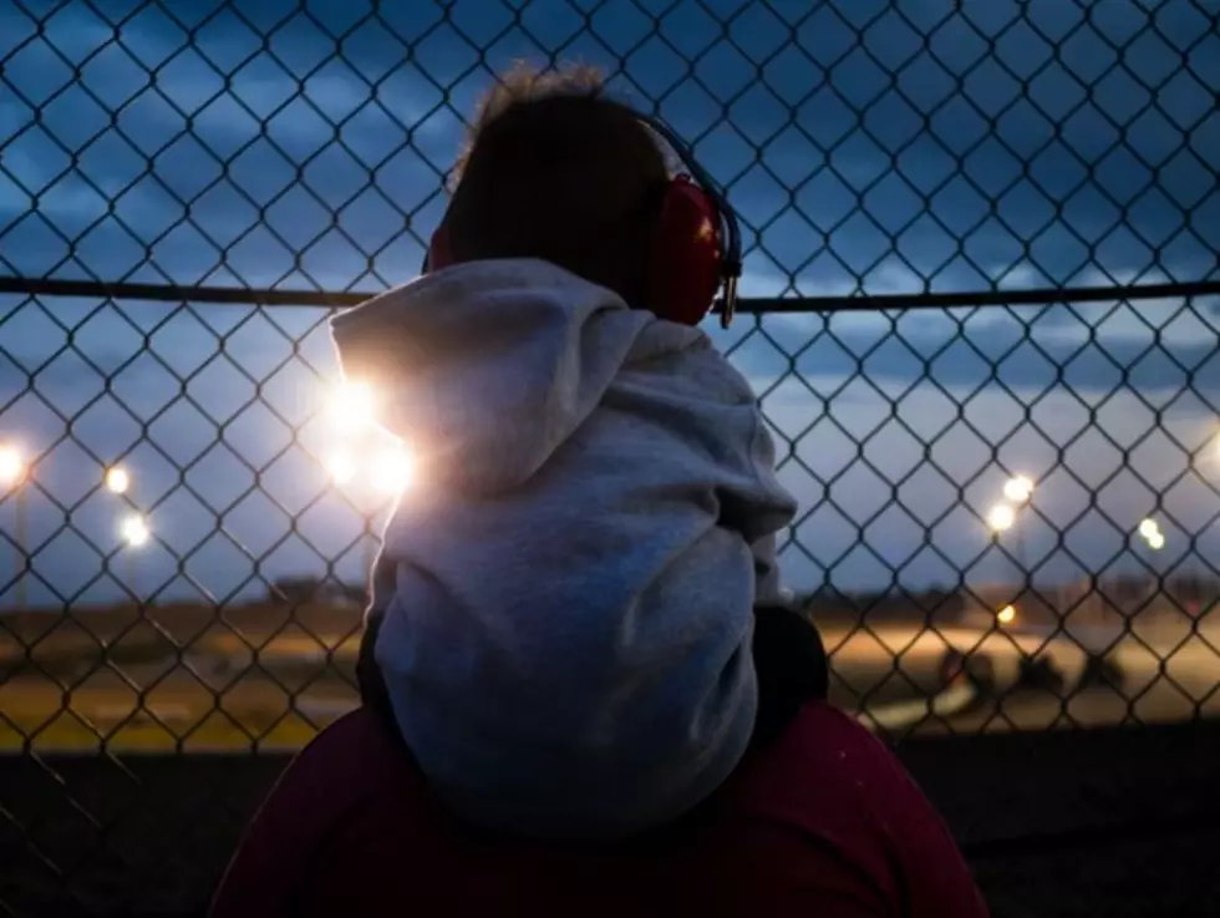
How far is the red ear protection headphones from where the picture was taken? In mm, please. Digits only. 1212
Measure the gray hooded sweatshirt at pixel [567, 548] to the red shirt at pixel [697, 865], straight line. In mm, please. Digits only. 196
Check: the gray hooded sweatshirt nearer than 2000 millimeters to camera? Yes.
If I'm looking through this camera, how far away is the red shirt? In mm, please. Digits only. 1076
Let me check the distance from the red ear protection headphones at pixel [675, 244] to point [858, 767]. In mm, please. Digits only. 346
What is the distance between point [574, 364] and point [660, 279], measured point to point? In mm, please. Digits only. 161
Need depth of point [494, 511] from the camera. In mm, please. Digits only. 1075
